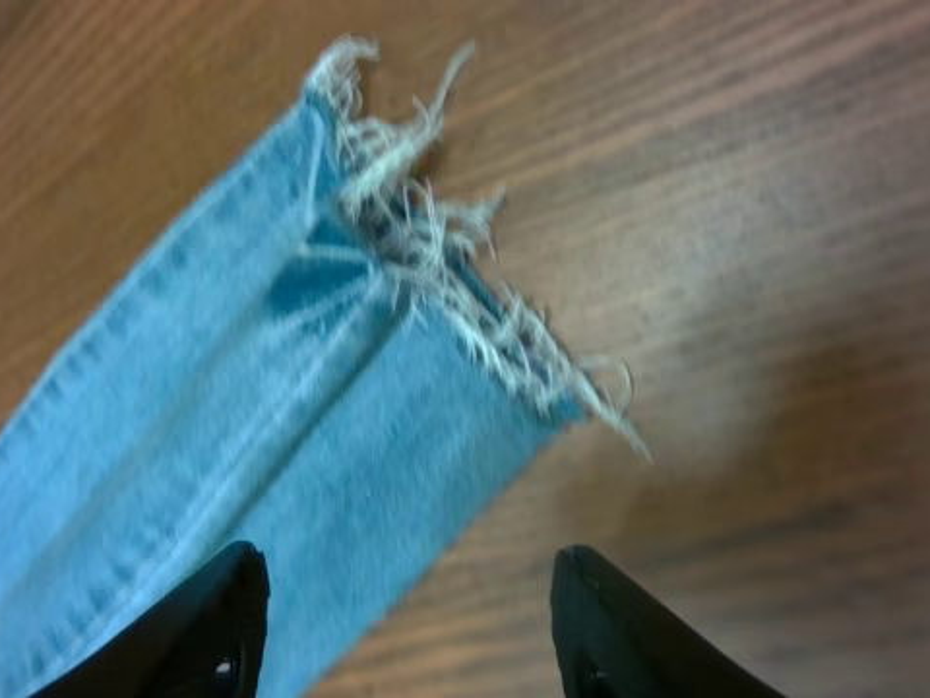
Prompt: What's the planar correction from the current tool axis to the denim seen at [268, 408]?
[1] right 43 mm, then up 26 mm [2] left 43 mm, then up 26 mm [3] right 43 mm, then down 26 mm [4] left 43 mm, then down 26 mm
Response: 4

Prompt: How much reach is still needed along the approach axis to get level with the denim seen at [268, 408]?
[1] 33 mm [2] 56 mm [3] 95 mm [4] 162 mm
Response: 3

